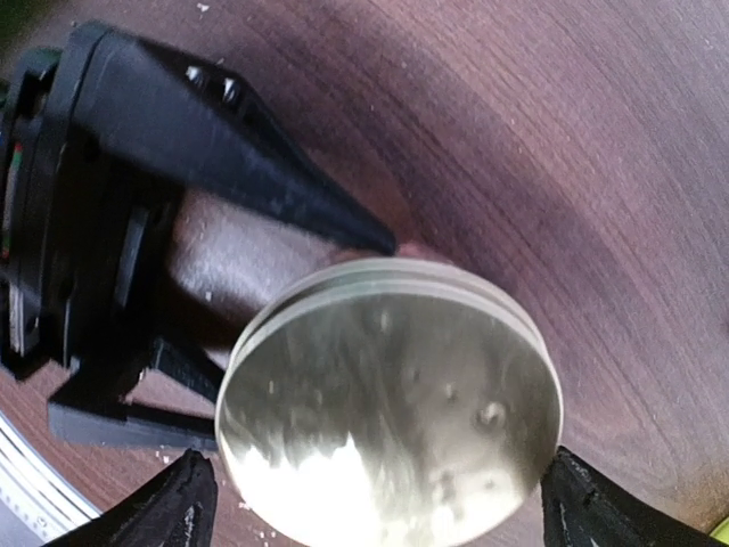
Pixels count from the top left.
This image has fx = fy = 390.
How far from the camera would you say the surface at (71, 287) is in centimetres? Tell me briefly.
8.5 cm, roughly.
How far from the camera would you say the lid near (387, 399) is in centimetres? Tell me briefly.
The lid near (387, 399) sits about 7.7 cm away.
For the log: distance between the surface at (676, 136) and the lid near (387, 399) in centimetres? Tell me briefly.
Close to 16.2 cm.
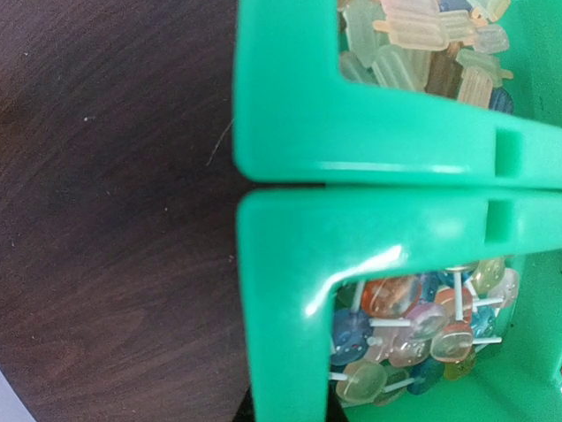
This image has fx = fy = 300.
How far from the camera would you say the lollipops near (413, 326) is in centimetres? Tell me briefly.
10.9 cm, roughly.
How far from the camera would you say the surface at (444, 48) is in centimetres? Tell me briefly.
The surface at (444, 48) sits about 9.8 cm away.
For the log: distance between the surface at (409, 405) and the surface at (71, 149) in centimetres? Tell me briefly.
Close to 26.1 cm.
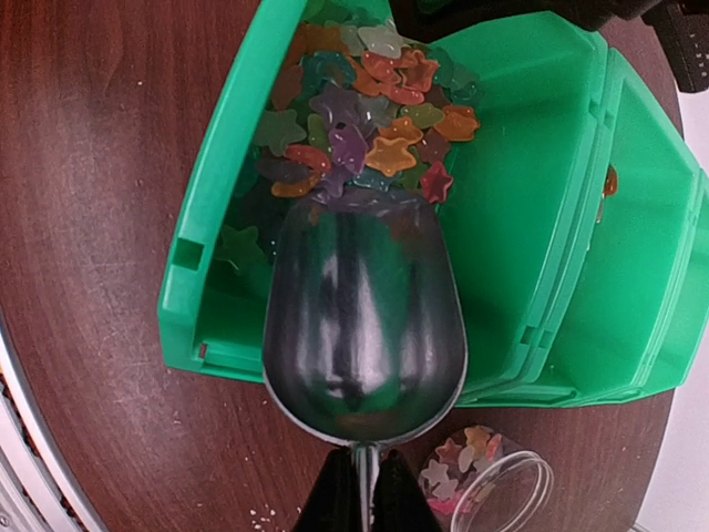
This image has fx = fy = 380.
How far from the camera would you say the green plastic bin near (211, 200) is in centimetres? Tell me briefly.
8.0 cm, roughly.
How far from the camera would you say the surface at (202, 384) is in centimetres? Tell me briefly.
The surface at (202, 384) sits about 18.5 cm away.
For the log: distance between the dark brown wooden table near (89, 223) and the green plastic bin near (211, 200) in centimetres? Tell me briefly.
Close to 12.7 cm.
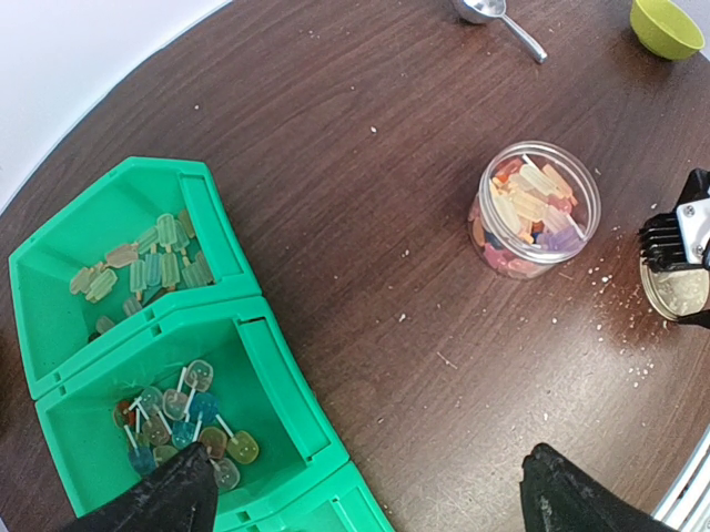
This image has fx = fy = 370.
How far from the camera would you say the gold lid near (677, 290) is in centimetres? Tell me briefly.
25.1 cm, roughly.
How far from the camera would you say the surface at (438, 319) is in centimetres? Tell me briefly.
The surface at (438, 319) sits about 26.2 cm away.
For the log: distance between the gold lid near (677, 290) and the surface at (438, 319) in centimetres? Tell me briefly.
Close to 22.4 cm.
